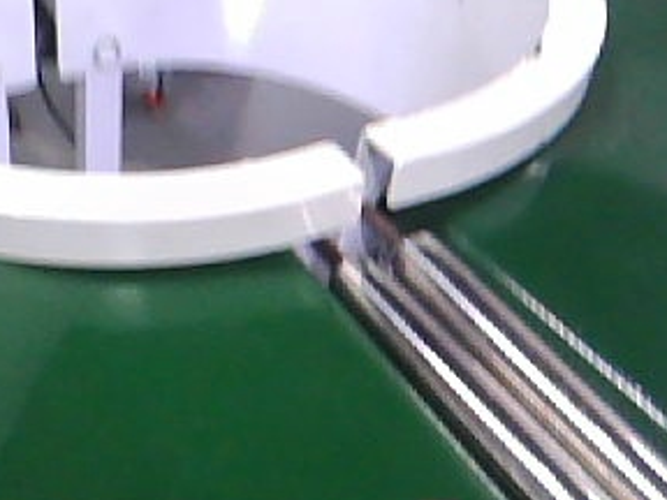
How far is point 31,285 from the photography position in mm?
605

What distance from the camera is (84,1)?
3.681 feet

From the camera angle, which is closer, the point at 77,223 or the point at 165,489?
the point at 165,489

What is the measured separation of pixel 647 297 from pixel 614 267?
1.14 inches

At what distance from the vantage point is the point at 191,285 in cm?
62.4

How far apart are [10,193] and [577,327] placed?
31.5 cm

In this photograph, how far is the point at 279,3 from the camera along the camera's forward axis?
113.5 centimetres

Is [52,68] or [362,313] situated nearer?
[362,313]

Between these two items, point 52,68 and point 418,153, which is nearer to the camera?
point 418,153

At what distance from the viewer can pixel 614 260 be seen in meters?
0.693

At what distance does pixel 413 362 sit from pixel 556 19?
1.117ft

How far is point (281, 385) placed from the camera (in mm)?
574

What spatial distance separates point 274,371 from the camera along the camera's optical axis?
1.906 ft

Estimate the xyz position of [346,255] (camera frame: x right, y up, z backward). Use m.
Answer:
(0.007, -0.003, -0.662)

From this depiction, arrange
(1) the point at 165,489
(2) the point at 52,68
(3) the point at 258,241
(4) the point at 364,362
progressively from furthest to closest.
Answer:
1. (2) the point at 52,68
2. (3) the point at 258,241
3. (4) the point at 364,362
4. (1) the point at 165,489

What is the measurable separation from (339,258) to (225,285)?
0.072 metres

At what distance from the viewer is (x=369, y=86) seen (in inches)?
43.58

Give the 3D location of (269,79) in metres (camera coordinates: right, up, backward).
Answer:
(-0.065, 0.174, -1.181)

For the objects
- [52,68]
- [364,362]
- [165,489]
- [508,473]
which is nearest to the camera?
[165,489]

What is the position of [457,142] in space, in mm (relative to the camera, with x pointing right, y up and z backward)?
(72, 63, -697)

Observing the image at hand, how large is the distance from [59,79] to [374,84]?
323 mm

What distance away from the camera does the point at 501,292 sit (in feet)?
2.155
